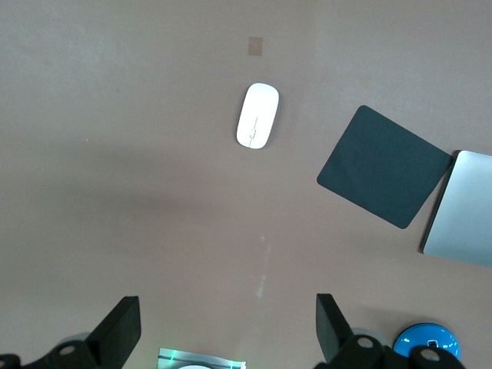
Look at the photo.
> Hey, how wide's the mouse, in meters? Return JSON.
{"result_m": 0.056}
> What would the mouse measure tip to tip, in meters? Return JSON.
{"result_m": 0.113}
